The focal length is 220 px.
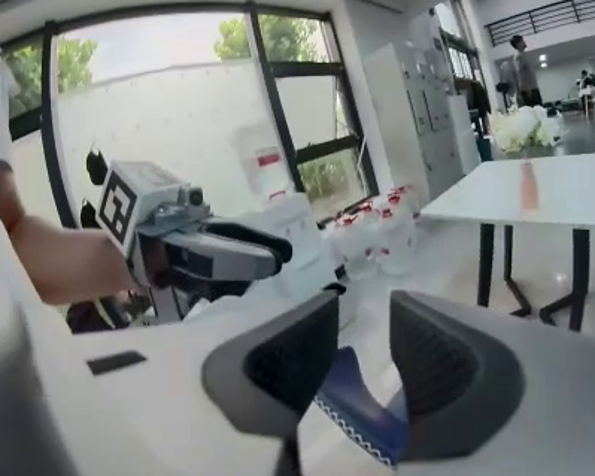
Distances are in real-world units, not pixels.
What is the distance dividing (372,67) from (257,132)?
142.4cm

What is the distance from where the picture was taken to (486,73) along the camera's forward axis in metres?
3.52

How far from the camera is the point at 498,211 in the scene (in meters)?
0.50

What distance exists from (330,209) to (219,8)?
2.20 metres

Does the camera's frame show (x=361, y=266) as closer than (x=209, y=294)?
No

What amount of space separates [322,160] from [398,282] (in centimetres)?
139.2

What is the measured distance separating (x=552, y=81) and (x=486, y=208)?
25.591 ft

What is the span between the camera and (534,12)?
1.77m

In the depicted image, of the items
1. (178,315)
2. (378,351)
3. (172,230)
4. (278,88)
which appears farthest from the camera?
(278,88)

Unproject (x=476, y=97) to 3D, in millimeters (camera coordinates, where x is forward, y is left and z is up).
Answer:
(2555, -3056, 2367)

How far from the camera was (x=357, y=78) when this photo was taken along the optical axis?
1.88m

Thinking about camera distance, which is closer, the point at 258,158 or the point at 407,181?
the point at 258,158

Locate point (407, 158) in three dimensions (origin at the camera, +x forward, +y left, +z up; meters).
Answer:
(1.851, -1.032, 0.730)

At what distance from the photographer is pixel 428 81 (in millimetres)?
1604

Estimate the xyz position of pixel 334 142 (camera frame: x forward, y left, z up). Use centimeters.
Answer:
(214.5, -35.5, 97.3)

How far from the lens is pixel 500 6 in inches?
94.73

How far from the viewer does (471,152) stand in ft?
6.92

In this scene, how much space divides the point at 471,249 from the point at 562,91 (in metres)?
7.09

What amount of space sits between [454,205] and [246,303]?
141.9 cm

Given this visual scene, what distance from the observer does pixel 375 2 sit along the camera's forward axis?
161.7 cm

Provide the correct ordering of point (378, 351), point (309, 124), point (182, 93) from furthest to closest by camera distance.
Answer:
point (309, 124) > point (182, 93) > point (378, 351)

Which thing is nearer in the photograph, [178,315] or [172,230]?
[172,230]

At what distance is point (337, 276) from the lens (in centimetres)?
191.9
